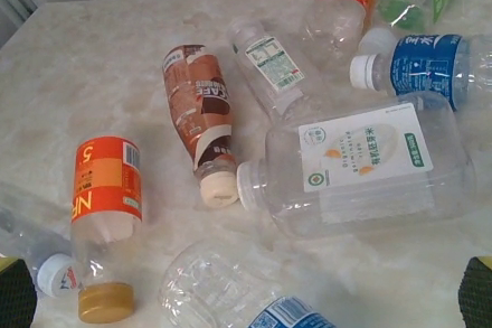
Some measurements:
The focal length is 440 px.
The gripper tips — how far from the blue-labelled bottle?
(A) 2.6 centimeters (B) 17.4 centimeters (C) 9.3 centimeters (D) 4.9 centimeters
-> B
Forward gap along the approach axis between gripper tips and the white label?
(A) 113.3 centimeters (B) 34.2 centimeters (C) 62.2 centimeters (D) 18.8 centimeters
-> D
Does the white label appear on the left or right relative to the tool tip?
(A) right (B) left
-> A
